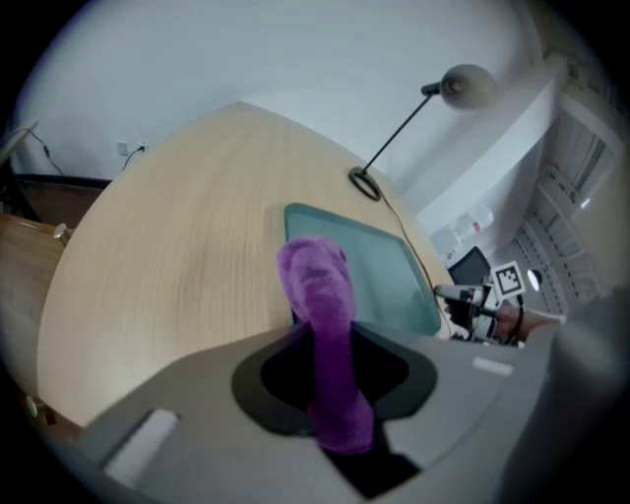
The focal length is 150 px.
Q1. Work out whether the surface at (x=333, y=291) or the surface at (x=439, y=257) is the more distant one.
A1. surface at (x=439, y=257)

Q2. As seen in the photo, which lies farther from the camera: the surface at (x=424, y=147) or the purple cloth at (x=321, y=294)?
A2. surface at (x=424, y=147)

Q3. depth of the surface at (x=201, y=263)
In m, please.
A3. 0.118

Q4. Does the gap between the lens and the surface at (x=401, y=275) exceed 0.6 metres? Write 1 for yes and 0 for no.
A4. 0

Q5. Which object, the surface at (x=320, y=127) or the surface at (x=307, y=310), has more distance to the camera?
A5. surface at (x=320, y=127)

